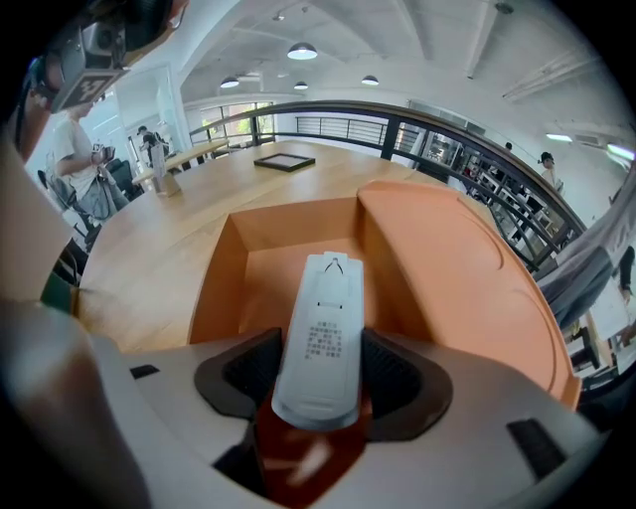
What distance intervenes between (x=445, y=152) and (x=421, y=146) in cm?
205.1

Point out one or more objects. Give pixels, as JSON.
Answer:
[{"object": "orange container", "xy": [214, 289]}, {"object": "white remote control", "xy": [328, 319]}]

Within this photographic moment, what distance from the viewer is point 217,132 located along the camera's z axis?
13.939ft

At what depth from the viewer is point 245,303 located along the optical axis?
0.122 meters

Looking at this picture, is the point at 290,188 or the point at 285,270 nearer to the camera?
the point at 285,270

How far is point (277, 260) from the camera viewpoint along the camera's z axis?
151mm

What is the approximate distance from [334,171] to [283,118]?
8185mm

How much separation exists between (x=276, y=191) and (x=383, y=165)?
0.374m

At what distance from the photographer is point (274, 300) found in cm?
12.4

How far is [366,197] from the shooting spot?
0.408 feet

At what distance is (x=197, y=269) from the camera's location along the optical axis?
144 mm

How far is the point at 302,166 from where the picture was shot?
367 millimetres

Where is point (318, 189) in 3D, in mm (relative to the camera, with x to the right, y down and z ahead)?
(-3, -127, 275)

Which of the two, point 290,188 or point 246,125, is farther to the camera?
point 246,125

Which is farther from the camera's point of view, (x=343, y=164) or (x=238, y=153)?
(x=238, y=153)

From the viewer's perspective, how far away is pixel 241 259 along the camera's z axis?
0.140m

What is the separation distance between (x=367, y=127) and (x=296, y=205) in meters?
7.509

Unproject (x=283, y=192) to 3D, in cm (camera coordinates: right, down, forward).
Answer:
(-6.7, -11.8, 26.4)
